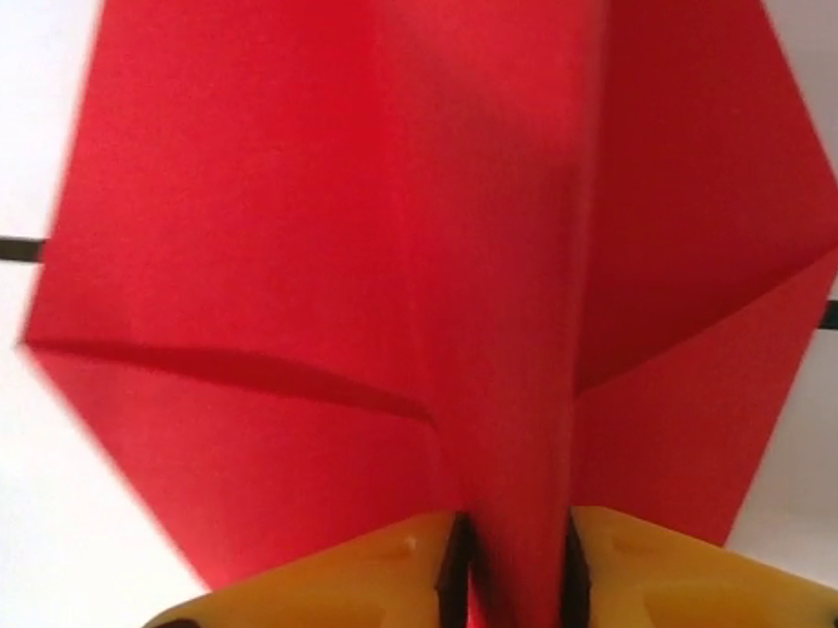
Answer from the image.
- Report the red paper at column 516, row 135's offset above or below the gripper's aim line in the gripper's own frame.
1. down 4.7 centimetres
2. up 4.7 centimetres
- 2.
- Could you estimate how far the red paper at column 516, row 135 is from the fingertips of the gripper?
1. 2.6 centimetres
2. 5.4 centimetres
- 2.
